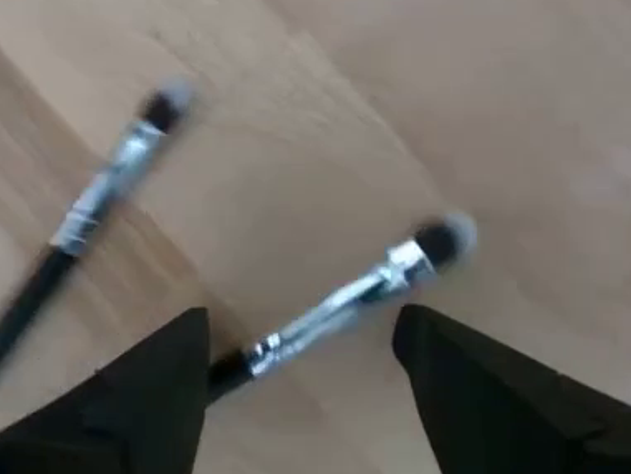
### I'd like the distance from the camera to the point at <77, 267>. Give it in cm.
Roughly 9.6 centimetres from the viewpoint.

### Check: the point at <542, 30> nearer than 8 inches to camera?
yes

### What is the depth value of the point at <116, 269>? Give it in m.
That's 0.097 metres.

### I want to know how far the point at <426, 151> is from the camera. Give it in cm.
Roughly 10.1 centimetres.

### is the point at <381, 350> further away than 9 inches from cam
no

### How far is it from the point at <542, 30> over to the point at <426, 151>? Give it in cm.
About 2.9 centimetres.

